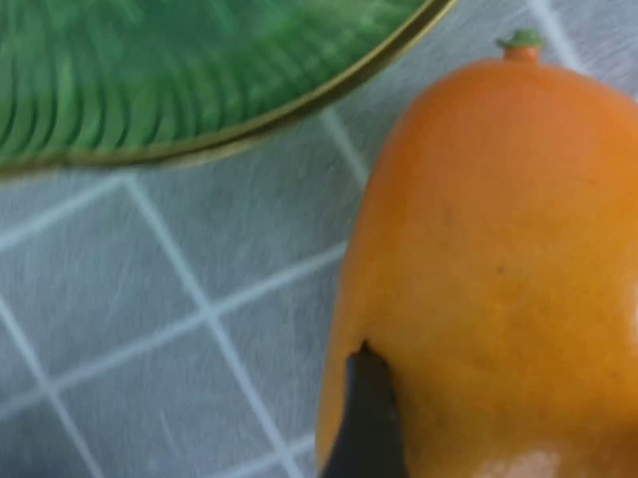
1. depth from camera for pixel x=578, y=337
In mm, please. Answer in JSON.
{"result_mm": 99}
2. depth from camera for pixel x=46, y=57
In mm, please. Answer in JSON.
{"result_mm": 158}
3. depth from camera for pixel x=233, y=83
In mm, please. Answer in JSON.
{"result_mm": 135}
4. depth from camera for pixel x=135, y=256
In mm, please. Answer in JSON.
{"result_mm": 171}
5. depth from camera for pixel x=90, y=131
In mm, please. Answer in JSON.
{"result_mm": 137}
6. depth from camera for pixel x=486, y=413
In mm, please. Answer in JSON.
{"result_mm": 102}
